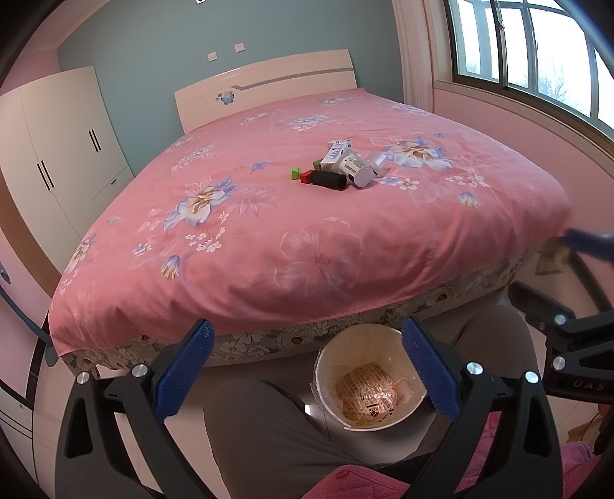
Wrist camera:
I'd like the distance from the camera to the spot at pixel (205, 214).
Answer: roughly 50.7 cm
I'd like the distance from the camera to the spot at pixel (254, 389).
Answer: roughly 32.0 cm
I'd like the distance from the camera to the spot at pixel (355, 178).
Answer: roughly 44.2 cm
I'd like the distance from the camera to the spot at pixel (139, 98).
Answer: roughly 157.7 cm
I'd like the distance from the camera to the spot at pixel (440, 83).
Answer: roughly 142.1 cm
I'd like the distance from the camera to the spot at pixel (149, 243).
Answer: roughly 47.5 cm
